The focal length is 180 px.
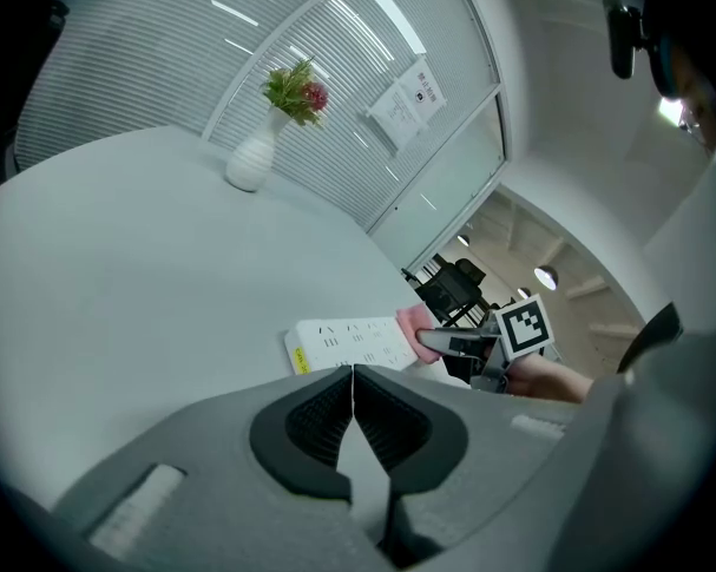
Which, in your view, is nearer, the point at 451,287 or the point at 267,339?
the point at 267,339

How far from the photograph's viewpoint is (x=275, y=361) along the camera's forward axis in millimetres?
148

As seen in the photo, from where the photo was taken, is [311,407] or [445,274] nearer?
[311,407]

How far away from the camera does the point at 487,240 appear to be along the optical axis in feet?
13.120

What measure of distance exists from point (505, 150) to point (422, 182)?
1.292 m

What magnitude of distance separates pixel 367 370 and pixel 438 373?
0.324m

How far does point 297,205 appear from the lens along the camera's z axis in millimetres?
526

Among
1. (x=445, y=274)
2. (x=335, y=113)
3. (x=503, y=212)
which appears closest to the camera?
(x=335, y=113)

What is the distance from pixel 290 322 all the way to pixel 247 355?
66 millimetres

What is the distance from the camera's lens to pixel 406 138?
33.54 inches

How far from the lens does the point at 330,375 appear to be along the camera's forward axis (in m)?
0.093

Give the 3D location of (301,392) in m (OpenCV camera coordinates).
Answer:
(-0.026, 0.049, 0.073)

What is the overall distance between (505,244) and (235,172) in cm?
524.3

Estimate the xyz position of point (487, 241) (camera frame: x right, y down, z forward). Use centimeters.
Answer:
(342.2, -115.6, 400.1)

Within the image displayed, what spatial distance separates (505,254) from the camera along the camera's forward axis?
3705 mm

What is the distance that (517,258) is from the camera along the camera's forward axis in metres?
3.508

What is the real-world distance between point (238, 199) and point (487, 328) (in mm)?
504

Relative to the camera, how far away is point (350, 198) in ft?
3.336

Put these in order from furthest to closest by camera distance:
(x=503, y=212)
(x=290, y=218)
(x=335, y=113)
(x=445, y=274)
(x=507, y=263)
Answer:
(x=507, y=263) → (x=503, y=212) → (x=445, y=274) → (x=335, y=113) → (x=290, y=218)

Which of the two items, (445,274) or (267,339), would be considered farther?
(445,274)

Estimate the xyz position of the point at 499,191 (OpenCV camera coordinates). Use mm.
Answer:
(1802, -1183, 1734)

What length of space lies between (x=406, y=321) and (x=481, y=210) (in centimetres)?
499.2

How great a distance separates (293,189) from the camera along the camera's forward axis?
25.94 inches
